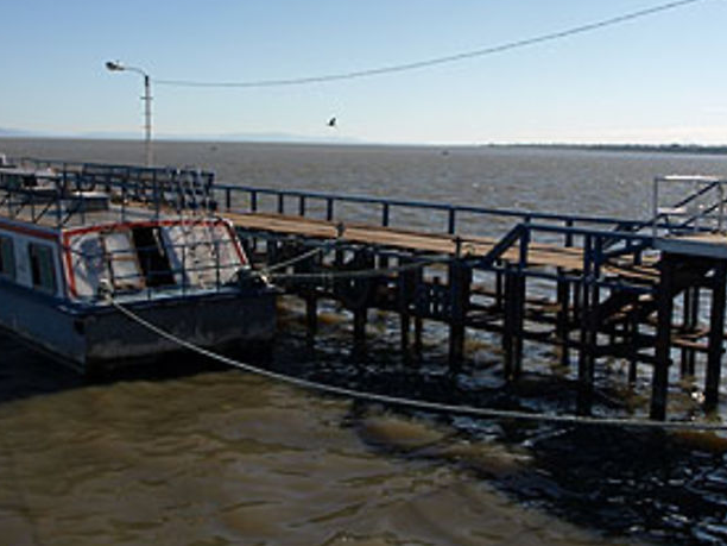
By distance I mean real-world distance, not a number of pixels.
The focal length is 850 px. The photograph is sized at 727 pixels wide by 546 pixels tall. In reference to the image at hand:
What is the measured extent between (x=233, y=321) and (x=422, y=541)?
828 cm

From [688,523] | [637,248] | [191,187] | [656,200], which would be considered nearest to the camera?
[688,523]

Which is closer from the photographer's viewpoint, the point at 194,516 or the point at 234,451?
the point at 194,516

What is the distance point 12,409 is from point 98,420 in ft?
5.75

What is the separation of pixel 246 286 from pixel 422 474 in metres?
6.75

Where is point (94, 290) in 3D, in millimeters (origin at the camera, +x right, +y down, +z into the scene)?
(-5334, 342, 17113)

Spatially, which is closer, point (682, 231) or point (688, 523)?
point (688, 523)

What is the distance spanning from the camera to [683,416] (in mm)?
15624

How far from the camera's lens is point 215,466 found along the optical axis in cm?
1307

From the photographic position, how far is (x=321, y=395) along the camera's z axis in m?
16.7

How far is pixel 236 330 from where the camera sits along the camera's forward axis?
59.0 feet

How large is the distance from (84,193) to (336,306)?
7586 millimetres

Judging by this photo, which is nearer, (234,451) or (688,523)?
(688,523)

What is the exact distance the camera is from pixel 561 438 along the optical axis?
46.5 ft

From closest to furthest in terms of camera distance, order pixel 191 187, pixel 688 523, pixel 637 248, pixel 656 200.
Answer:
pixel 688 523 < pixel 656 200 < pixel 637 248 < pixel 191 187

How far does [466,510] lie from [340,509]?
66.7 inches

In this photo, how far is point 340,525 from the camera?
11.2 metres

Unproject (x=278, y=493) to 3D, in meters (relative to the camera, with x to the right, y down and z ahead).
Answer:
(-1.18, 3.07, 12.13)

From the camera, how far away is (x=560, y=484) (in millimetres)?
12434

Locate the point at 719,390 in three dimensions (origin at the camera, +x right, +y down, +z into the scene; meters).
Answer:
(6.90, 2.28, 16.43)

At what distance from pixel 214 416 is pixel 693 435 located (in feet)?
27.0

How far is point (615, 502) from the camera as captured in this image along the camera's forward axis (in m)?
11.9

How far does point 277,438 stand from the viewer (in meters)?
14.3
